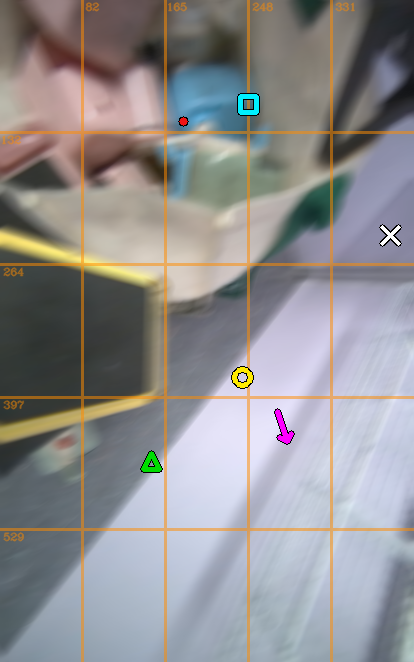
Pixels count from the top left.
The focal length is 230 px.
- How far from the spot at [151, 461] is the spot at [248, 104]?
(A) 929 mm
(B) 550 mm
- B
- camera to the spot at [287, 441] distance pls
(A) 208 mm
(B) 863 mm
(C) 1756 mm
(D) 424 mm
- D
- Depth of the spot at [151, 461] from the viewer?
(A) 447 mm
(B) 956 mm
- A
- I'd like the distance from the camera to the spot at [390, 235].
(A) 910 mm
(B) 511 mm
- B
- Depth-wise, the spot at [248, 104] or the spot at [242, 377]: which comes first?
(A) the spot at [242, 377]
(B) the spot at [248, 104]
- B
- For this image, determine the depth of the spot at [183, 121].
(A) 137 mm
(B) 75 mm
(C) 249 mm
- C
